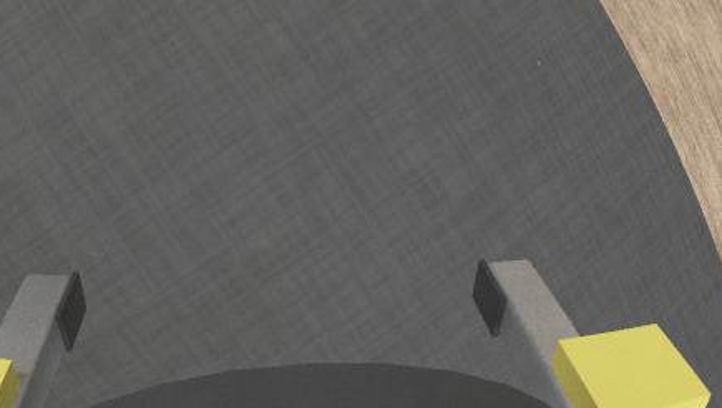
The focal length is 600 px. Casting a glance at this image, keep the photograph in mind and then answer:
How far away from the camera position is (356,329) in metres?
0.228

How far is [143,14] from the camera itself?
199mm

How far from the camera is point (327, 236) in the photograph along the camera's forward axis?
0.729ft

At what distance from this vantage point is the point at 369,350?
230mm

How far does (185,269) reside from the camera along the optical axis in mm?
212

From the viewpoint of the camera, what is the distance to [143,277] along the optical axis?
0.209 metres

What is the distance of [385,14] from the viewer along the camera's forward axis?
0.719 feet

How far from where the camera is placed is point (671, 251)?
10.25 inches
